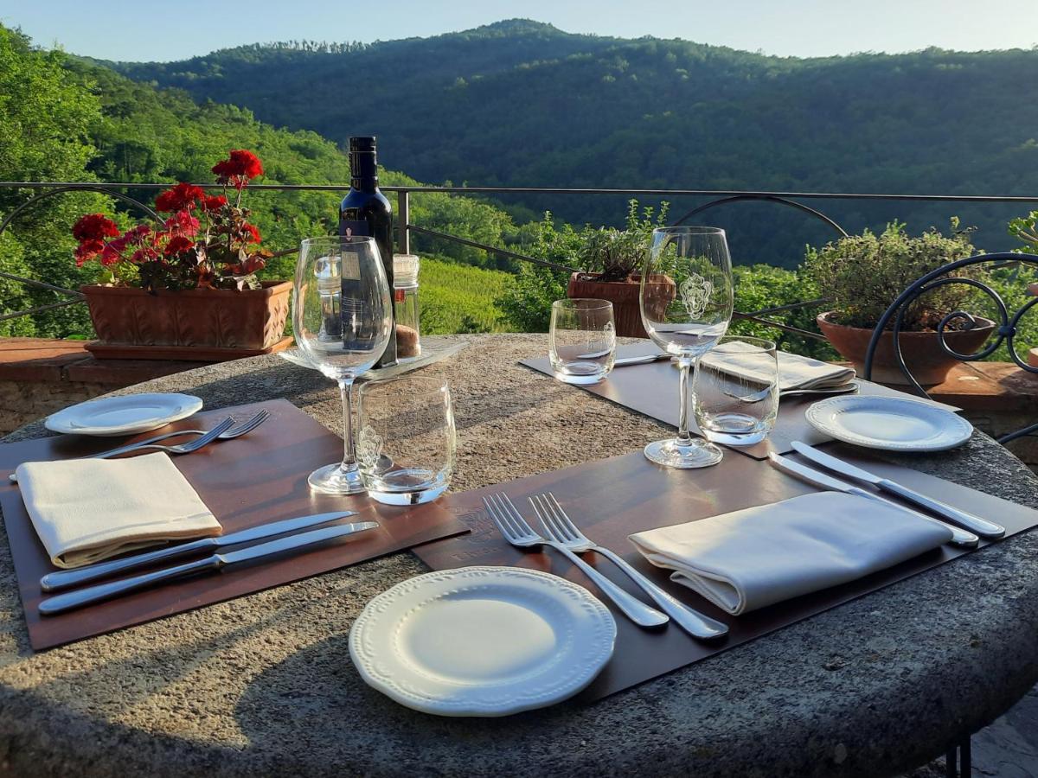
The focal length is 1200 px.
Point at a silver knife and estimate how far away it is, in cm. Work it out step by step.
Position in the image: (195, 569)
Edges: (40, 609), (375, 522)
Size in the image = √((375 − 40)² + (609 − 522)²) = 346 px
True size ≈ 21.7 cm
Depth = focal length × true size ÷ size in the image = 1200 × 21.7 ÷ 346 = 75.3 cm
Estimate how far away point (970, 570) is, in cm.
75.4
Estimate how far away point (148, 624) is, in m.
0.706
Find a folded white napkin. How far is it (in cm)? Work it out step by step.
Position in the image: (785, 548)
Edges: (649, 560), (948, 529)
Size in the image = √((948 − 649)² + (560 − 529)²) = 301 px
True size ≈ 18.9 cm
Depth = focal length × true size ÷ size in the image = 1200 × 18.9 ÷ 301 = 75.3 cm
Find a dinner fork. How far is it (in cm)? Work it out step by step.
Position in the image: (180, 446)
Edges: (7, 477), (269, 417)
Size in the image = √((269 − 7)² + (477 − 417)²) = 269 px
True size ≈ 22.3 cm
Depth = focal length × true size ÷ size in the image = 1200 × 22.3 ÷ 269 = 99.5 cm
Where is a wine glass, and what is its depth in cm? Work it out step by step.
Position in the image: (342, 330)
Edges: (342, 237), (342, 494)
Size in the image = 494 − 237 = 257 px
True size ≈ 18.4 cm
Depth = focal length × true size ÷ size in the image = 1200 × 18.4 ÷ 257 = 85.9 cm
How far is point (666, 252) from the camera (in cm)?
95.3
